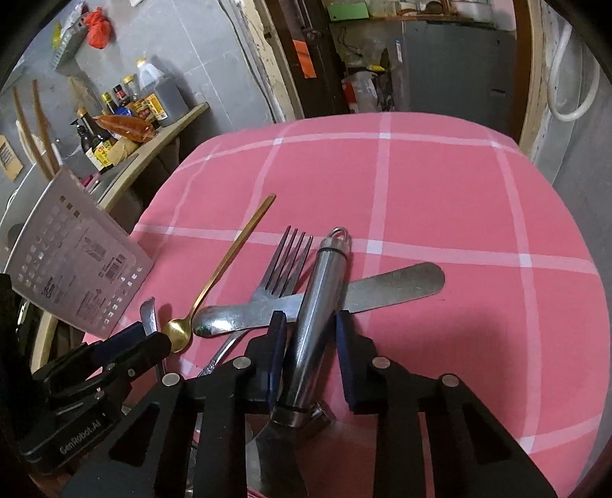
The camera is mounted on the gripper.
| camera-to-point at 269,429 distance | 0.08 meters |
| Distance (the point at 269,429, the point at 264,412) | 0.03 meters |
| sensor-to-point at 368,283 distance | 0.13 meters |
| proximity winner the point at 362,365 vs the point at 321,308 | the point at 362,365 |
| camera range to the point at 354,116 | 0.20 meters |
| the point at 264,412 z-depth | 0.06 meters |
